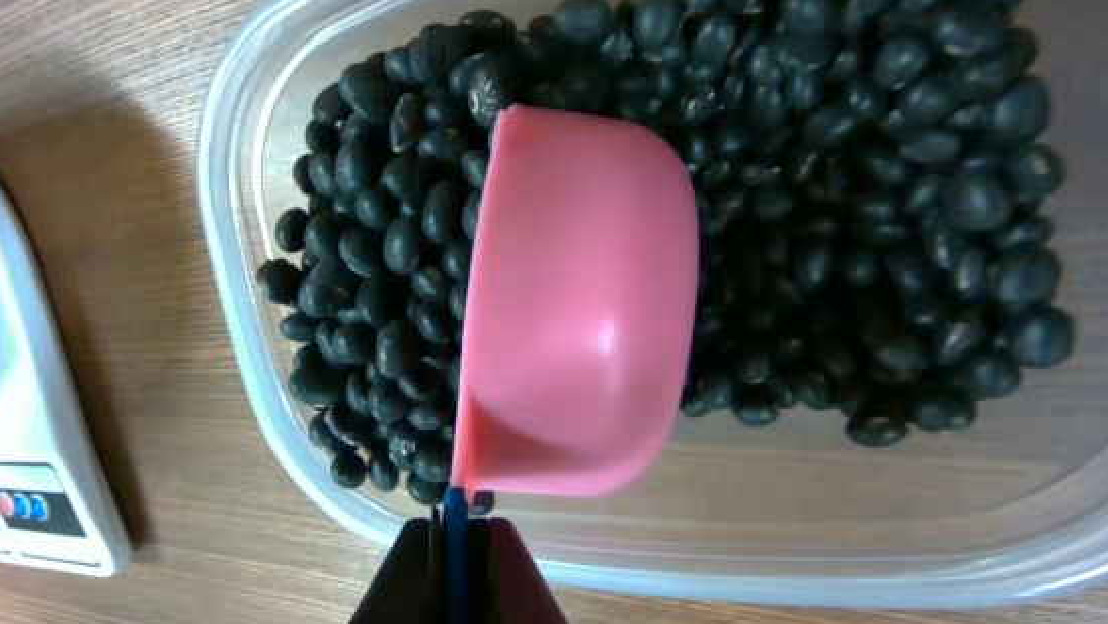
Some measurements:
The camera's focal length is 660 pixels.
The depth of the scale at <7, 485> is 30.3 centimeters.
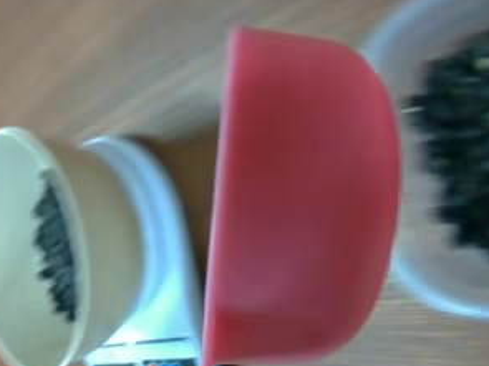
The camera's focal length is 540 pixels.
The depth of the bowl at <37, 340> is 40.0 centimeters.
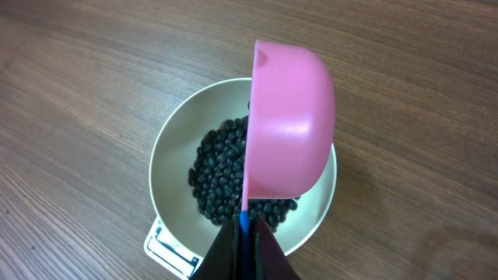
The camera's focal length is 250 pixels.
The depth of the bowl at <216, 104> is 26.4 centimeters.
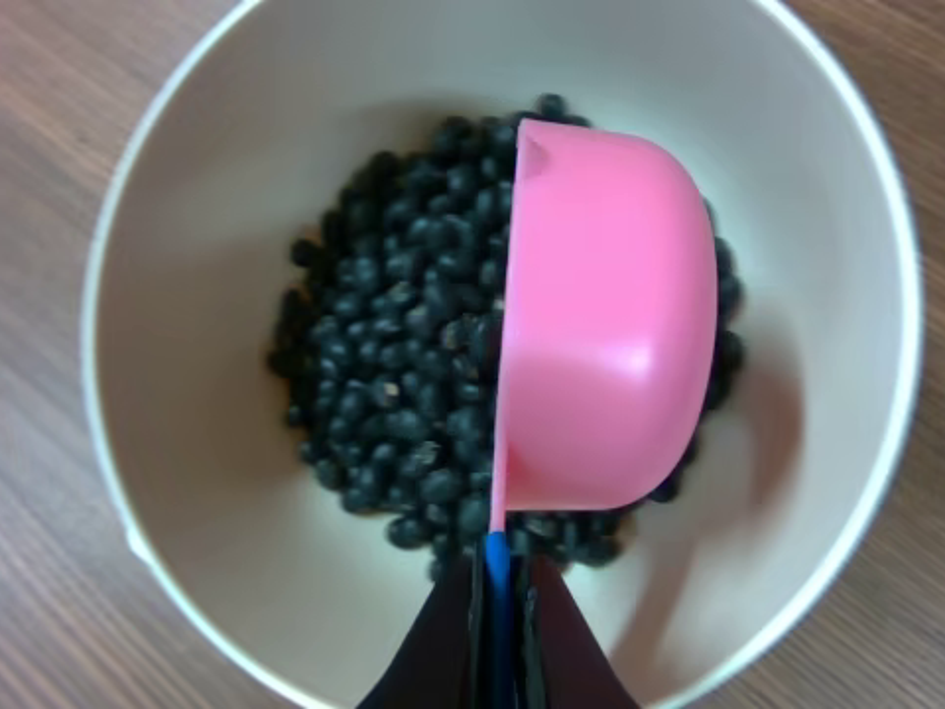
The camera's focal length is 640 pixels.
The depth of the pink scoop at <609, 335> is 9.1 centimeters.
